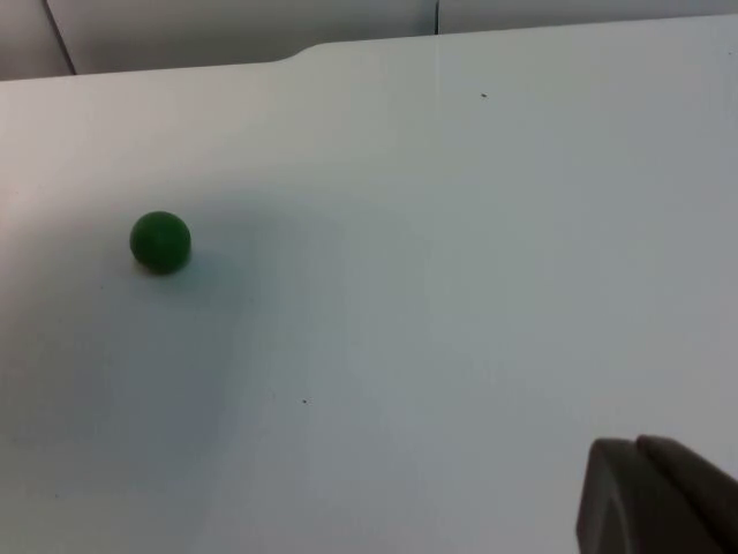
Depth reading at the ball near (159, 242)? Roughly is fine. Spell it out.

Fifty centimetres.

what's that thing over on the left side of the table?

it's a round, dark green object that looks like a ball.

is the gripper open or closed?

can't really tell, since only a dark bit of what's probably the gripper shows in the bottom right corner.

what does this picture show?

a mostly bare white or light grey tabletop with one round green object on it, and a dark part of what's probably the gripper poking in at the bottom right.

